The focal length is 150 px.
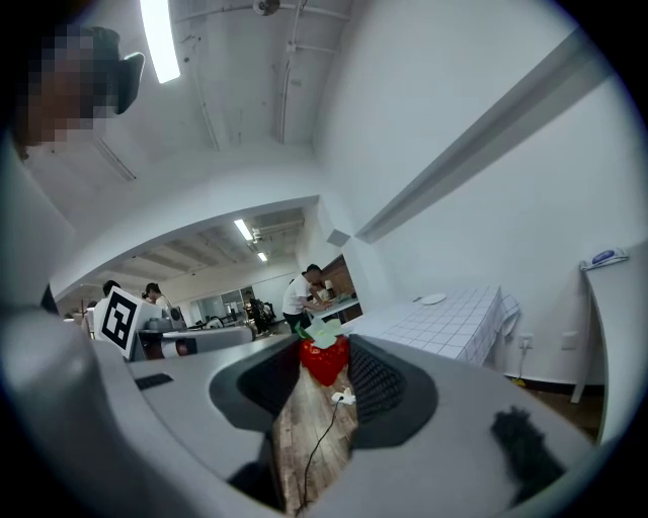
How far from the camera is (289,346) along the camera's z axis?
0.094 m

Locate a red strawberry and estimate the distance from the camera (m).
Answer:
(324, 361), 0.095 m

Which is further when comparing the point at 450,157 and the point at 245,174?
the point at 245,174

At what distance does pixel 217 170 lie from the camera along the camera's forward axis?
5.165 feet

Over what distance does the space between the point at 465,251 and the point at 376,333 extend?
0.718 m

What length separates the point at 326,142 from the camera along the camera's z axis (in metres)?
1.583

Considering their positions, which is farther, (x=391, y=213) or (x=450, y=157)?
(x=391, y=213)

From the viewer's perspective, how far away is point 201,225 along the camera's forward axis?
1495 mm

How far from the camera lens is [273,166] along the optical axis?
1.759m

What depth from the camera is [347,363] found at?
3.90 inches

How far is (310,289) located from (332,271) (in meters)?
0.986

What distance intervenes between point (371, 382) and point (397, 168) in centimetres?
112.2

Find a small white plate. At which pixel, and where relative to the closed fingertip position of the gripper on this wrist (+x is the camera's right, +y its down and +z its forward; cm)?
(432, 299), offset (65.2, 19.7, 68.4)

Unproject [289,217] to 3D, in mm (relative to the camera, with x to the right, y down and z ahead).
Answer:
(-971, -1107, 3924)

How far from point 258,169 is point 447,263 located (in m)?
2.205

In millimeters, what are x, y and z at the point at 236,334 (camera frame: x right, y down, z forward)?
(-107, 91, 157)

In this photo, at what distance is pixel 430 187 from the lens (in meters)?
0.830

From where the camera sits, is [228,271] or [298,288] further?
[228,271]

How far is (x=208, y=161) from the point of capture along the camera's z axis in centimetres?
157.3
